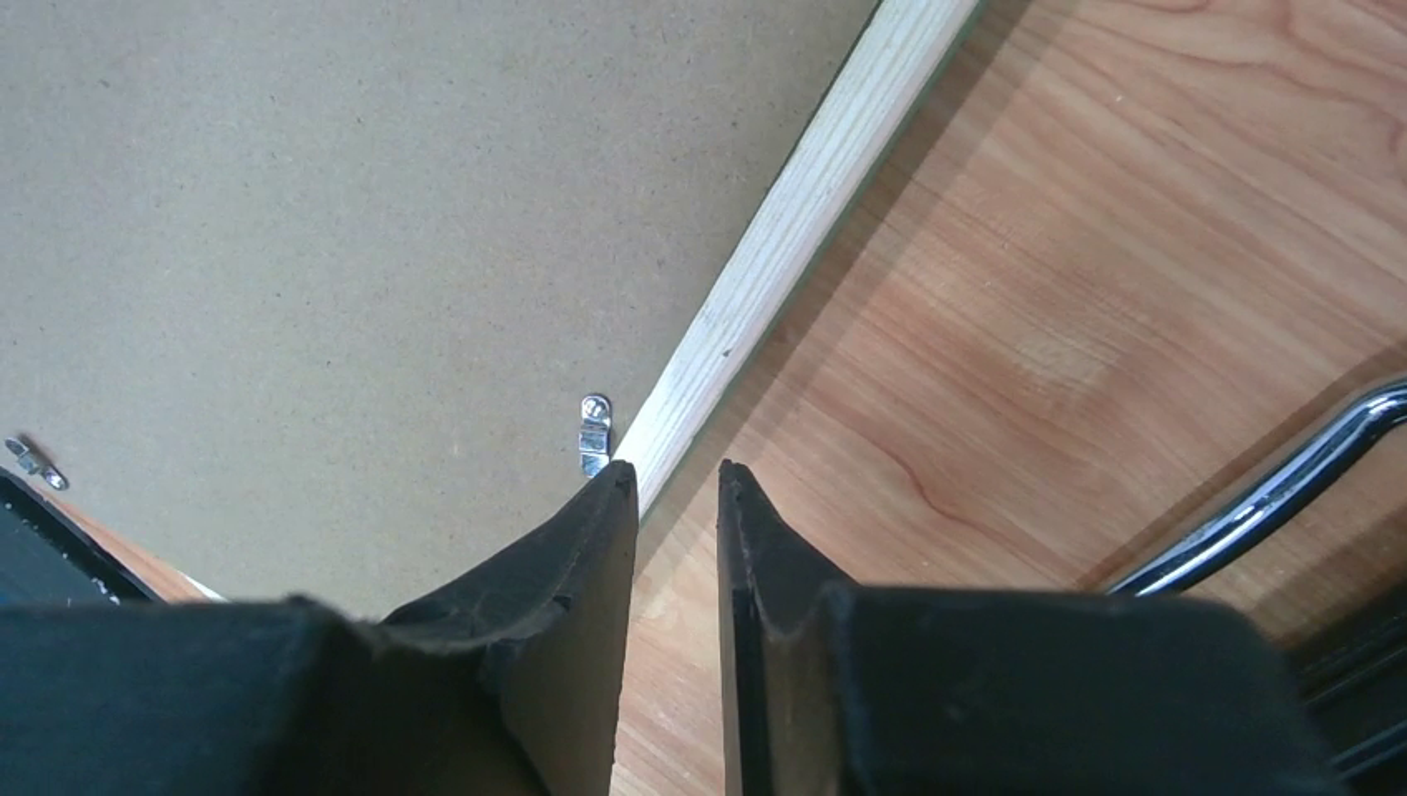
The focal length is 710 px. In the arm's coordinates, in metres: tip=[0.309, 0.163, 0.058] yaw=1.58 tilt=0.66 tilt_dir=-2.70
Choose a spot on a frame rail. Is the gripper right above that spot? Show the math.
Frame rail: pixel (798, 218)
Going straight down, the gripper lands at: (727, 417)
Offset right in the picture ≈ 0.019 m
Offset up in the picture ≈ 0.052 m
Picture right, in the arm's axes = (cos(yaw), sin(yaw)) = (cos(1.58), sin(1.58)) = (-0.009, 1.000)
Picture up, in the arm's axes = (-sin(yaw), cos(yaw)) = (-1.000, -0.009)
Move = offset right · picture right + offset up · picture up = 0.019 · (-0.009, 1.000) + 0.052 · (-1.000, -0.009) = (-0.052, 0.019) m
Target = tip + move = (0.309, 0.163) + (-0.052, 0.019) = (0.257, 0.182) m
Distance to move = √((-0.052)² + 0.019²) = 0.055 m
Lined up (within 0.02 m)? 0.055 ≥ 0.02, so no
